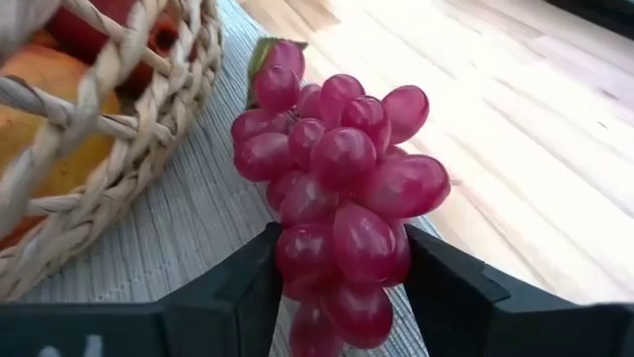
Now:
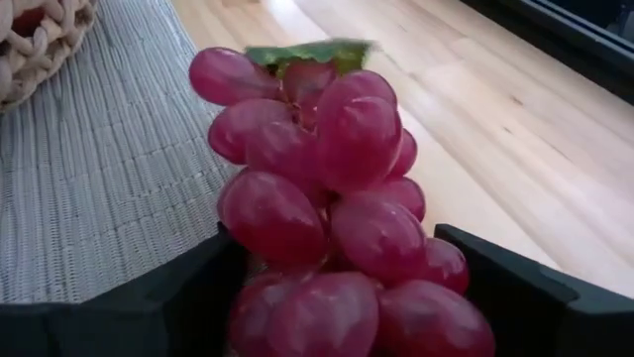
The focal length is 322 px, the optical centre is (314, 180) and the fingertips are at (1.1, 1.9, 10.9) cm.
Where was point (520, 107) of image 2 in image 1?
[614, 101]
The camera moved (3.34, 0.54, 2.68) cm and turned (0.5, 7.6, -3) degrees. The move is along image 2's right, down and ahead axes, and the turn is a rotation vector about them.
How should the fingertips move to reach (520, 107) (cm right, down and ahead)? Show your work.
Match in image 1: (614, 101)
Lens distortion: small
Without the rotation = (614, 101) rotated by (-0.5, -7.6, 3) degrees = (545, 125)
Parallax in x = 545 - 520 = 25 px
Pixels from centre = 545 - 314 = 231 px
Depth = (focal length * move right - pixels from centre * move ahead) / parallax = (322 * 3.34 - 231 * 2.68) / 25 = (1075.48 - 619.08) / 25 = 456.4 / 25 = 18.3 cm
Right of the camera = (x - centre x) * depth / focal length = (520 - 314) * 18.3 / 322 = 11.7 cm
Down from the camera = (y - centre y) * depth / focal length = (107 - 180) * 18.3 / 322 = -4.1 cm
From the fingertips = (right, down, depth) - fingertips = (11.7, -4.1, 18.3) - (1.1, 1.9, 10.9) = (10.6, -6.0, 7.4) cm
Between the fingers? no
